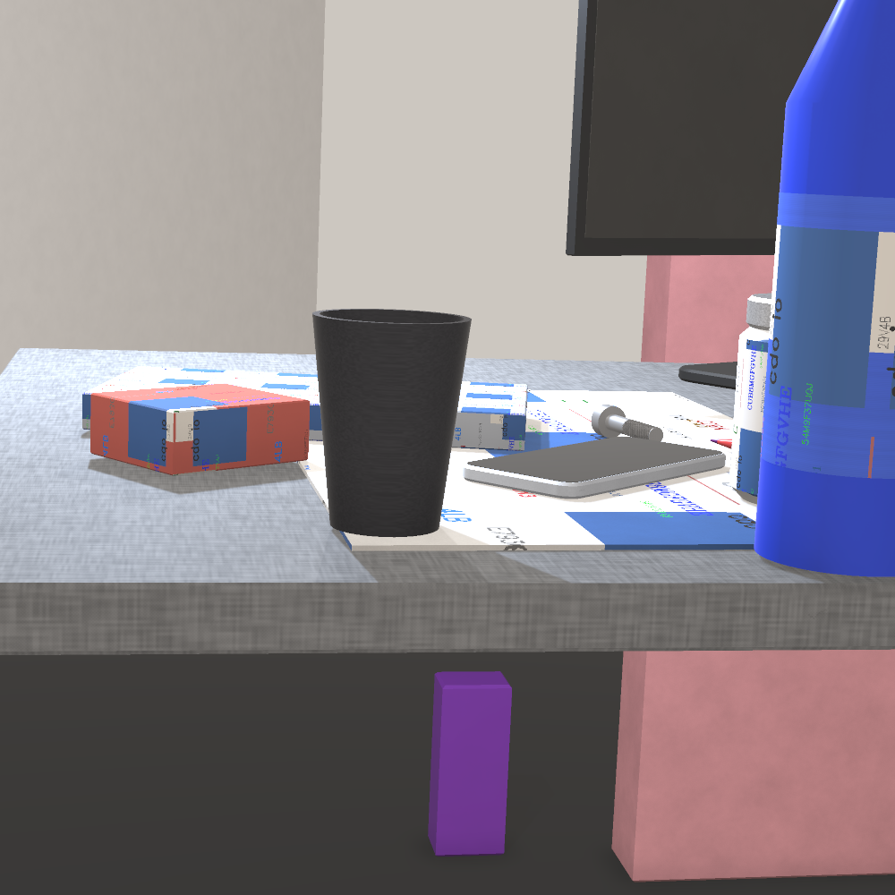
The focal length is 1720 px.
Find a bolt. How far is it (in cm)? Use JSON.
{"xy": [618, 425], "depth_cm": 99.7}
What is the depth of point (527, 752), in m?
2.794
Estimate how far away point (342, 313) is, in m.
0.752
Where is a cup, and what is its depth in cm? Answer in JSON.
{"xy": [388, 415], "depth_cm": 70.8}
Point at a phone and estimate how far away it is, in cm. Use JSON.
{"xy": [593, 466], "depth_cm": 86.7}
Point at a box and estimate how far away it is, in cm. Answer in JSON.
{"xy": [199, 428], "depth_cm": 84.5}
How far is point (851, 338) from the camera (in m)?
0.674
